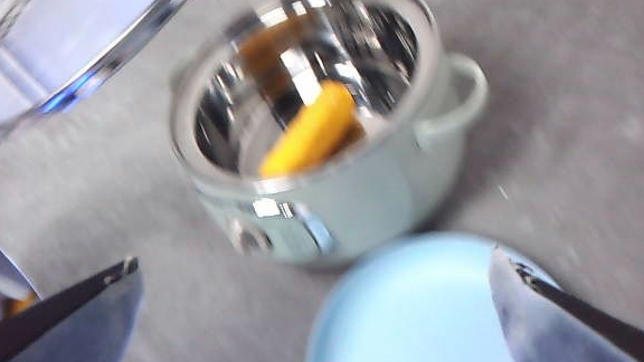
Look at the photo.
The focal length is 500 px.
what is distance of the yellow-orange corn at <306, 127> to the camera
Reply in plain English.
Its depth is about 44.2 cm.
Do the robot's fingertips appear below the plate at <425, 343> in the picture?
No.
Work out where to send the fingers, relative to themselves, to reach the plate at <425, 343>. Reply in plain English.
It's 7.9 cm to the right, 18.3 cm down and 19.1 cm forward.
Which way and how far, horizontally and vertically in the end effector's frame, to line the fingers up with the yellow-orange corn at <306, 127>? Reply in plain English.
The in-plane displacement from the gripper axis to the yellow-orange corn at <306, 127> amounts to 1.2 cm to the left and 5.0 cm down.
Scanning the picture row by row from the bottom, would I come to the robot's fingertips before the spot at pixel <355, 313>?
No.
